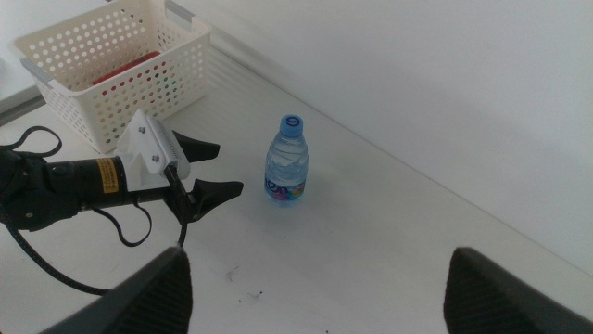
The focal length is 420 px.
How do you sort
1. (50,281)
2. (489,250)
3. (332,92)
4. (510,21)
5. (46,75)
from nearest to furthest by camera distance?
(510,21)
(50,281)
(46,75)
(489,250)
(332,92)

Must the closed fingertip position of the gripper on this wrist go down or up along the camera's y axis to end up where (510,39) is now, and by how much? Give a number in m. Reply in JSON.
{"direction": "up", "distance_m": 0.191}

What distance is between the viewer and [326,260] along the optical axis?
634mm

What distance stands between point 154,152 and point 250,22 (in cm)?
46.7

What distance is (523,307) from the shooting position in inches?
3.26

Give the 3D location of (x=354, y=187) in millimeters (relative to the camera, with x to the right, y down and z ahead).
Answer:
(102, 37, 734)

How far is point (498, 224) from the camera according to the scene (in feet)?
2.339

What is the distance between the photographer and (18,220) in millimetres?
400

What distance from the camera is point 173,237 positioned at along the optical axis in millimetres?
625

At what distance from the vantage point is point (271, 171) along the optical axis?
61.5cm

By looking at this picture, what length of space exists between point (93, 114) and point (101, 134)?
0.163ft

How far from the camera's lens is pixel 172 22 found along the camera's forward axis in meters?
0.765

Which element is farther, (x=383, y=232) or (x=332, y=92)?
(x=332, y=92)

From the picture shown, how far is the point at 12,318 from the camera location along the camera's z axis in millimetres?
525

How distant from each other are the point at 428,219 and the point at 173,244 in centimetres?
41.2

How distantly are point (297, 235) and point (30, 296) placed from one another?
1.214 feet

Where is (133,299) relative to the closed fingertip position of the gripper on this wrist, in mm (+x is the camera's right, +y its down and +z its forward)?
(-40, -4, -32)

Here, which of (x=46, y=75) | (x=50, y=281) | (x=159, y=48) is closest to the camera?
(x=50, y=281)

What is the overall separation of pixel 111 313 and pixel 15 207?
382mm

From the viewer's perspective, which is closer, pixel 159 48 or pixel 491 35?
pixel 491 35

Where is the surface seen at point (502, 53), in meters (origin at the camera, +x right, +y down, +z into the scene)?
(0.267, -0.147, 0.546)

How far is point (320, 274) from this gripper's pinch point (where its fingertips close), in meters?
0.515

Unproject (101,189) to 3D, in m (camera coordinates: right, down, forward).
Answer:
(-0.204, 0.024, 0.441)

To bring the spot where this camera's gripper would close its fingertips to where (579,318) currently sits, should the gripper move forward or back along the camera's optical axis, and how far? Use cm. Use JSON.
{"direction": "back", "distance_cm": 3.9}

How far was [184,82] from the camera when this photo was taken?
747 millimetres

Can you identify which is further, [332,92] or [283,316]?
[332,92]

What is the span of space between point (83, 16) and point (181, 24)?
0.559 feet
